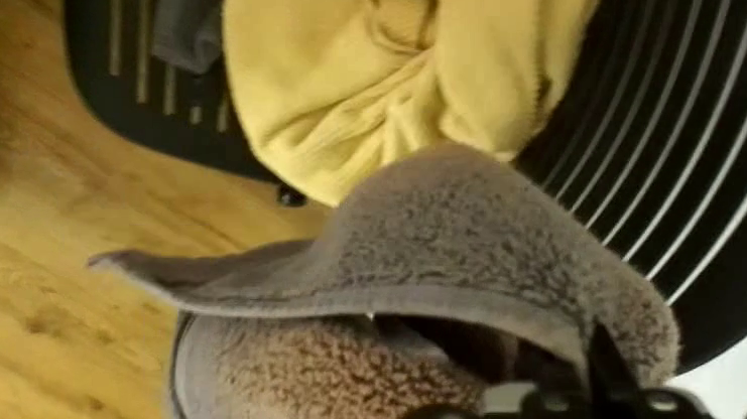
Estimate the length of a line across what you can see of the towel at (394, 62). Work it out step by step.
Physical size ≈ 31.0 cm
Opposite edges: (226, 62), (574, 62)
Size in the image = 574 - 226 = 348 px
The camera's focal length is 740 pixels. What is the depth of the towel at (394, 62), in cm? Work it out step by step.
Depth = focal length * physical size / size in the image = 740 * 31.0 / 348 = 65.9 cm
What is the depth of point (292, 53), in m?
0.661
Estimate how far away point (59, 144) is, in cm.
120.9
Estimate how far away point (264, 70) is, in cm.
66.4
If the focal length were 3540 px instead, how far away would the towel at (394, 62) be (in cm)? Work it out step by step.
Depth = focal length * physical size / size in the image = 3540 * 31.0 / 348 = 315.3 cm
